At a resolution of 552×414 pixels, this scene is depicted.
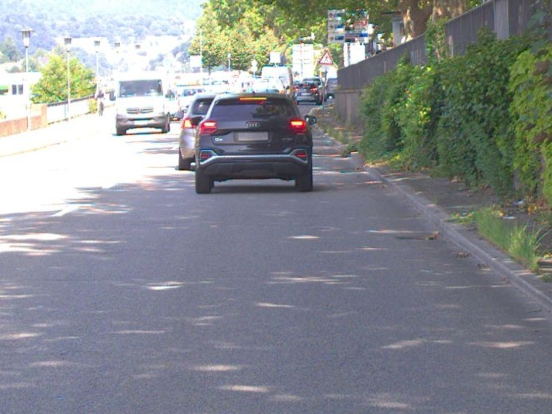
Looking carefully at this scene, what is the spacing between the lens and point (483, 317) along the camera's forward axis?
16381 mm

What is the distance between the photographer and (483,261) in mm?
21941

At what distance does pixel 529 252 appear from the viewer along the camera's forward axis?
67.5 feet

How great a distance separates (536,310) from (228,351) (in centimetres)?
327

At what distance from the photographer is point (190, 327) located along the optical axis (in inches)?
623

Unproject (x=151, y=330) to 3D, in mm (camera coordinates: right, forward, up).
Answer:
(-798, 15660, -780)

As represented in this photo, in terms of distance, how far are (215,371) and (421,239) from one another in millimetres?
12315

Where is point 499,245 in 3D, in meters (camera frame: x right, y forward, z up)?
(2.06, 22.55, -0.35)

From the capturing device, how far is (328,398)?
39.5ft

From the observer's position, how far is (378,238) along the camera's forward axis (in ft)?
85.1

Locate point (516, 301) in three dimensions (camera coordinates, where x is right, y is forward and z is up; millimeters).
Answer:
(1729, 17561, -672)

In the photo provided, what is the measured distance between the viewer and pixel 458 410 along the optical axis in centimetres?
1156

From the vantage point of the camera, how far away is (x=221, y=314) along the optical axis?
55.1 feet

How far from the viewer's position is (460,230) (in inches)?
1061
